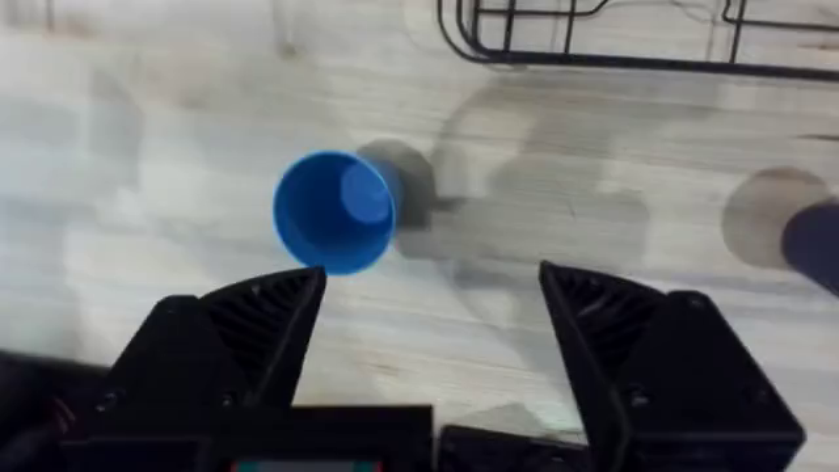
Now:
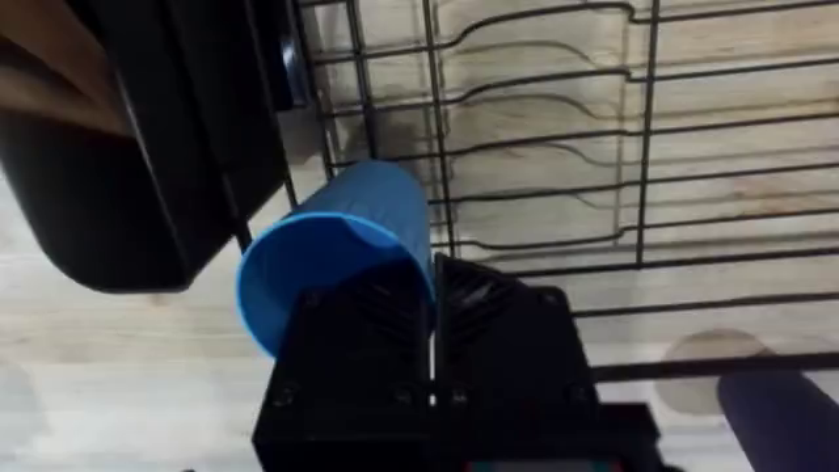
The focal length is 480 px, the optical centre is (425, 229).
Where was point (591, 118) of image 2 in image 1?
out of view
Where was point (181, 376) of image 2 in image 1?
[282, 140]
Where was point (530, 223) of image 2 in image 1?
[637, 26]
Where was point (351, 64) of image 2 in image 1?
out of view
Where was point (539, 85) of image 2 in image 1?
out of view
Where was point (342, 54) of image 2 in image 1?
out of view
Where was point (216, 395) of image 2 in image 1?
hidden
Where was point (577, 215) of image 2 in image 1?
[680, 24]
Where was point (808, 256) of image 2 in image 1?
out of view
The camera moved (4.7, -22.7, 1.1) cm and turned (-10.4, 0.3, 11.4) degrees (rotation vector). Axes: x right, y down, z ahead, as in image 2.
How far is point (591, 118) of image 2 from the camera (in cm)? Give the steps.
Same point in image 1: out of view, so can't triangulate
Depth by eye ≈ 27.0 cm
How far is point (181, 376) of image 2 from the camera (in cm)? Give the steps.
Same point in image 1: (282, 140)
Lens distortion: small
Corrected for the turn = (282, 140) rotated by (10.4, -0.3, -11.4) degrees = (248, 79)
Disparity in y = 79 − 376 = -297 px
Pixels from centre = 79 − 229 = -150 px
Depth = (focal length × move down − pixels from centre × move ahead) ÷ disparity = (480 × (-22.7) − (-150) × 1.1) ÷ (-297) = (-10896 − (-165)) ÷ (-297) = -10731 ÷ (-297) = 36.1 cm
